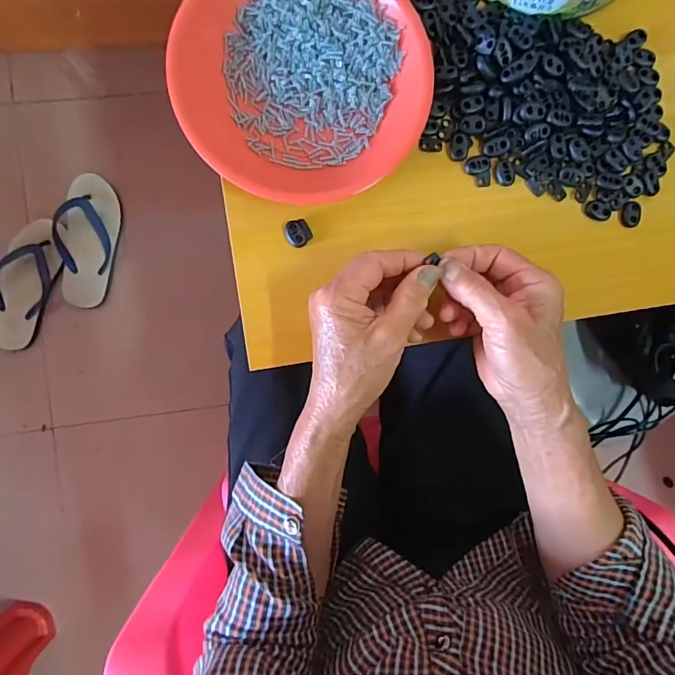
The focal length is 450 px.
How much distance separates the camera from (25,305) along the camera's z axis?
79.6 cm

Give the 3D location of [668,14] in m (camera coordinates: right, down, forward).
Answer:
(0.291, -0.284, 0.387)

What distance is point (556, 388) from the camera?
29.3 cm

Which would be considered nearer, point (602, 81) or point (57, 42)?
point (602, 81)

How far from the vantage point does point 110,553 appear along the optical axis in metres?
0.793

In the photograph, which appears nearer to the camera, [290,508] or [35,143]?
[290,508]

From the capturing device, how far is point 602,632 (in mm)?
332

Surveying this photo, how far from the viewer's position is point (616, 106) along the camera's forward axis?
14.37 inches

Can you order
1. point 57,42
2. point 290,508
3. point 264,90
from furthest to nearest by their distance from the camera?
point 57,42 > point 264,90 > point 290,508

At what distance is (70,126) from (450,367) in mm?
817

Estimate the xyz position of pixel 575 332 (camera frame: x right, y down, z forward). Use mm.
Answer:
(312, -7, 579)

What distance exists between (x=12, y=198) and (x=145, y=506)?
1.981 ft

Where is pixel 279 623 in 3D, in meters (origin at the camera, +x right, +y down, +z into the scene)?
(-0.043, 0.211, 0.331)

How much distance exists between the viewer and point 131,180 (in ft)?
2.684

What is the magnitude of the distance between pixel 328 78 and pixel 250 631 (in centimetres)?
42.6

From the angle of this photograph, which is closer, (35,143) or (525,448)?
(525,448)

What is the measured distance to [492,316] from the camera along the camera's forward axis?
29.0 cm

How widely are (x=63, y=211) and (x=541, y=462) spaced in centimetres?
84.5

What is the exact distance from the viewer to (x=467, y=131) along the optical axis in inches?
14.32

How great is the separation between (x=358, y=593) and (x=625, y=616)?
20.6cm

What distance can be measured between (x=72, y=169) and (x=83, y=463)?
0.533 metres

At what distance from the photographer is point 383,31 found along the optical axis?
35.2 centimetres

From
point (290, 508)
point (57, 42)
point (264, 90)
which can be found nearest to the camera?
point (290, 508)
